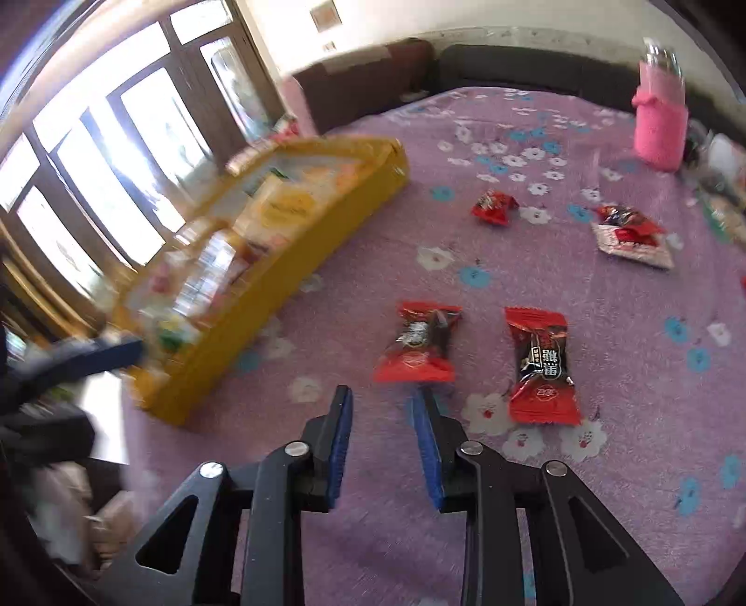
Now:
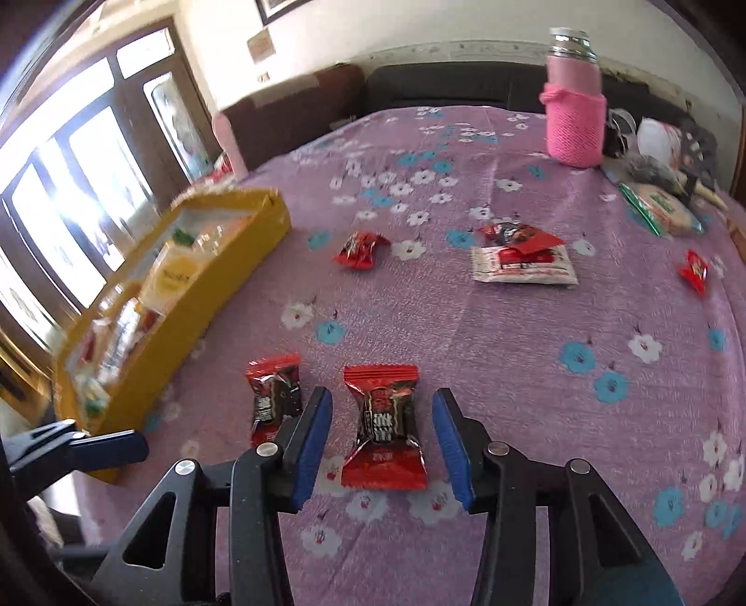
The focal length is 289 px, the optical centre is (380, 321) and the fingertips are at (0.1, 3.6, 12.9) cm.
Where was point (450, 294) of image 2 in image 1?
[578, 259]
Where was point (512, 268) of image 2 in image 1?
[627, 246]
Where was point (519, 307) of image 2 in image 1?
[632, 280]
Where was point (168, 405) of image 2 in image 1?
[271, 342]
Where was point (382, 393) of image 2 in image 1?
[544, 333]
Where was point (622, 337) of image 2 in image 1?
[705, 321]
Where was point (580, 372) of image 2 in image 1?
[678, 342]
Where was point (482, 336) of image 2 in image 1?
[608, 299]
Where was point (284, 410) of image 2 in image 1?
[437, 347]
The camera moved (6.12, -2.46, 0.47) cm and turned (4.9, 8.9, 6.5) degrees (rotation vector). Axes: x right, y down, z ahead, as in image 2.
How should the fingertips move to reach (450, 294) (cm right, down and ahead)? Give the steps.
In image 1: (578, 259)
Lens distortion: too large to triangulate
Depth by eye ≈ 17.8 cm
Right of the camera = (x - centre x) * depth / focal length = (450 - 380) * 17.8 / 289 = 4.3 cm
Down from the camera = (y - centre y) * depth / focal length = (294 - 321) * 17.8 / 289 = -1.7 cm
Offset = (right, down, depth) - fingertips = (4.3, -1.7, 17.8) - (0.1, 3.6, 12.9) = (4.2, -5.3, 4.9) cm
Would the fingertips close on that exact spot? no
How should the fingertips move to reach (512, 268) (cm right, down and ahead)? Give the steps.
In image 1: (627, 246)
Lens distortion: too large to triangulate
Depth by eye ≈ 16.9 cm
Right of the camera ≈ 8.4 cm
Down from the camera ≈ -3.4 cm
Offset = (right, down, depth) - fingertips = (8.4, -3.4, 16.9) - (0.1, 3.6, 12.9) = (8.3, -7.0, 4.0) cm
Would the fingertips close on that exact spot? no
